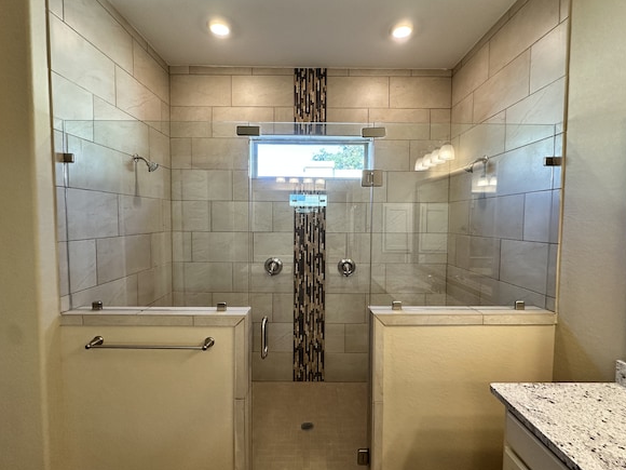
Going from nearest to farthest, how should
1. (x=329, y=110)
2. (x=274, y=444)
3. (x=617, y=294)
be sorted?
(x=617, y=294)
(x=274, y=444)
(x=329, y=110)

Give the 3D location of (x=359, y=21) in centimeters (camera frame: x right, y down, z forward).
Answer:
(31, -141, 200)

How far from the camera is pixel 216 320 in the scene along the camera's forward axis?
154 centimetres

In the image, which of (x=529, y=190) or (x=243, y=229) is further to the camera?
(x=243, y=229)

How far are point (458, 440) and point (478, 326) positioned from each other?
0.61 m

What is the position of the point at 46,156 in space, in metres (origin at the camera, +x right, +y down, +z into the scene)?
(-1.27, -0.38, 1.43)

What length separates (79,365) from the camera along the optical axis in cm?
156

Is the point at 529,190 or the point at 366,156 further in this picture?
the point at 366,156

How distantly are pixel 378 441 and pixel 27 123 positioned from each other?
7.42 ft

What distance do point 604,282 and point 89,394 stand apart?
2536 millimetres

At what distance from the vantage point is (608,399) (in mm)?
1141

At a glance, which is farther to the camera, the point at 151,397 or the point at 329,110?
the point at 329,110

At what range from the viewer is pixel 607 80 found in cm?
133

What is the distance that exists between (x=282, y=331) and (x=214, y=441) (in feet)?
3.16

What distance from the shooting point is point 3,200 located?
53.3 inches

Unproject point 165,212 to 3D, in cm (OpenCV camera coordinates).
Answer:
(-105, -16, 216)

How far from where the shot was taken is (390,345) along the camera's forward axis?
5.22 ft

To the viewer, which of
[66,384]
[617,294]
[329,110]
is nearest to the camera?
[617,294]

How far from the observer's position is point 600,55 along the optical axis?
136 centimetres

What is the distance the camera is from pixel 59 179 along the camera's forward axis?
4.93 feet

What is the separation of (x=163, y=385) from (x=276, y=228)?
1.20 m

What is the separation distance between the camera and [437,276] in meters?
2.18

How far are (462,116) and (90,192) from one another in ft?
9.03
